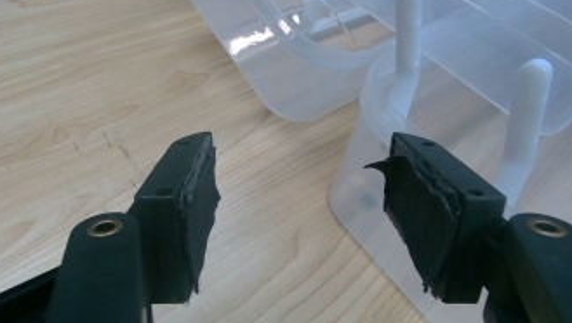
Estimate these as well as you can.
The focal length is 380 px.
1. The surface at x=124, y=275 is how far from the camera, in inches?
2.4 inches.
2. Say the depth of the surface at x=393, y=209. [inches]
4.4 inches.
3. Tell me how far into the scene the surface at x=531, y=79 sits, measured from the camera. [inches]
5.1 inches.
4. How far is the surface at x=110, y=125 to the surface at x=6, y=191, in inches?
3.1 inches.
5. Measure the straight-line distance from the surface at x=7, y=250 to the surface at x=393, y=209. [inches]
8.6 inches.
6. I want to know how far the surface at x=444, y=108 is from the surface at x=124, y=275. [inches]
13.0 inches.
